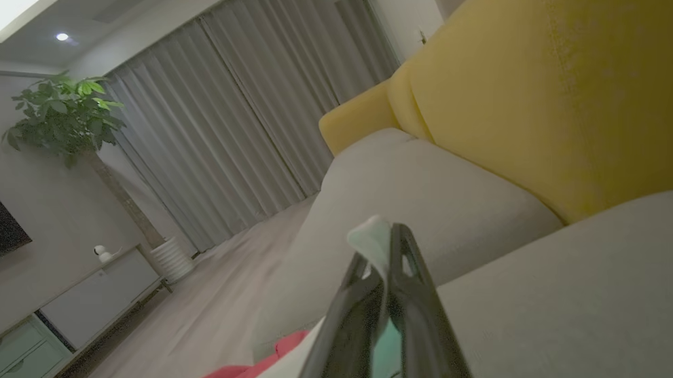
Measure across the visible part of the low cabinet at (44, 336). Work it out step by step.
True size ≈ 34.2 cm
Edge pixels: (30, 315), (65, 366)
Apparent size = √((65 − 30)² + (366 − 315)²) = 62 px
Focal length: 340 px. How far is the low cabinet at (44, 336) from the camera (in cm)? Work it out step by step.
Depth = focal length × true size / apparent size = 340 × 34.2 / 62 = 187.5 cm
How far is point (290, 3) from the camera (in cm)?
316.4
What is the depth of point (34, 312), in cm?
177.3
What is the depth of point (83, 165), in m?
2.870
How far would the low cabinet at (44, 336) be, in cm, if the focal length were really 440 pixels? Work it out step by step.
Depth = focal length × true size / apparent size = 440 × 34.2 / 62 = 242.7 cm
